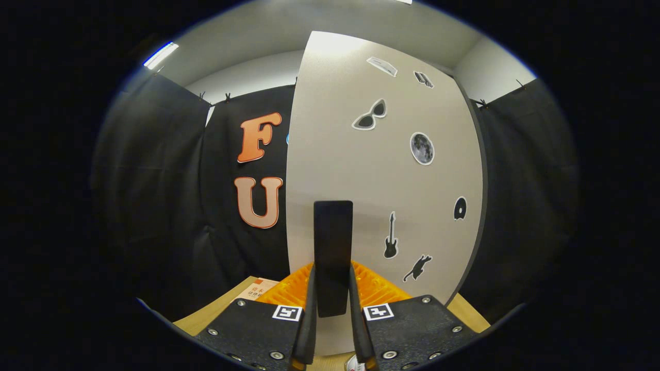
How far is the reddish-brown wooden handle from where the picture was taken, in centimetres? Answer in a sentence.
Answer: This photo doesn't show any reddish-brown wooden handle.
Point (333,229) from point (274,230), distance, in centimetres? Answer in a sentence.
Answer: Measured point to point, point (333,229) and point (274,230) are 70 centimeters apart.
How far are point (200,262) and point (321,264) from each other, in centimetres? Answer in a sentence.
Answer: In the real scene, point (200,262) and point (321,264) are separated by 95 centimeters, point to point.
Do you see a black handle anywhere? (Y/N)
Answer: Y
